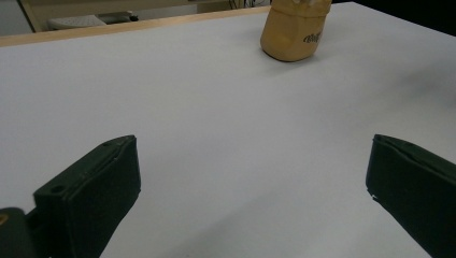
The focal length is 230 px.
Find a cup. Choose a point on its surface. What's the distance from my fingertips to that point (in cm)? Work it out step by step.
Where the fingertips would meet: pixel (248, 144), depth ~ 11.4 cm
Cup: pixel (297, 16), depth ~ 28.2 cm
Ahead = object depth - fingertip depth = 28.2 - 11.4 = 16.8 cm
Right of the fingertips ~ 7.4 cm
Down from the fingertips ~ -14.4 cm
Total distance = sqrt(ahead**2 + right**2 + down**2) = sqrt(16.8**2 + 7.4**2 + (-14.4)**2) = 23.3 cm
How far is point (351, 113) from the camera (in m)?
0.247
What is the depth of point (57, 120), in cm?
20.3
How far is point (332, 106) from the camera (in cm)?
25.3
